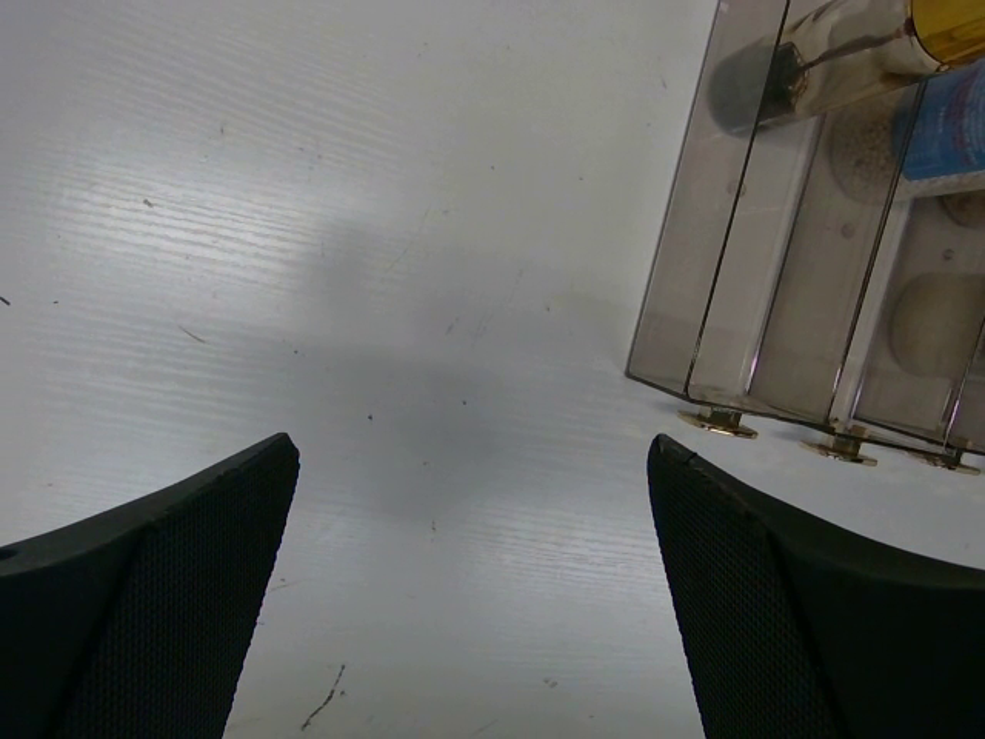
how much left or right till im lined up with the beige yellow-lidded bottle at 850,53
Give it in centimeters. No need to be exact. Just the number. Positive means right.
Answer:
15
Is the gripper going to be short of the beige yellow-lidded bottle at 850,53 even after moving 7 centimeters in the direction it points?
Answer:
Yes.
